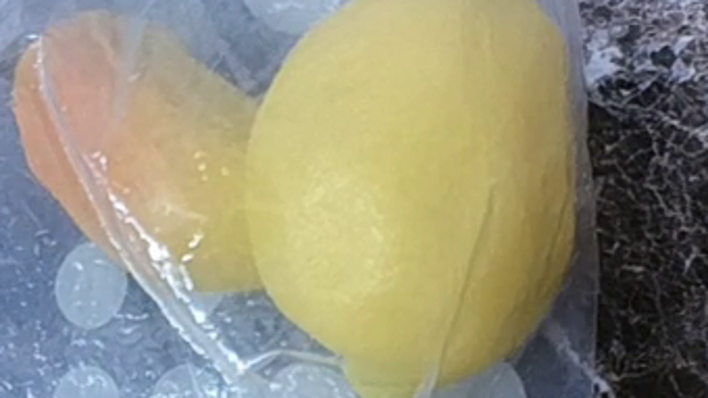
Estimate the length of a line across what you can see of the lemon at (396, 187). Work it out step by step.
Real size ≈ 6.2 cm
Edges: (246, 187), (573, 187)
Apparent size = 573 - 246 = 327 px
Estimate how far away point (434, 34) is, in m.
0.123
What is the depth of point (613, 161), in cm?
14.8
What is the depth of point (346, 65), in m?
0.128
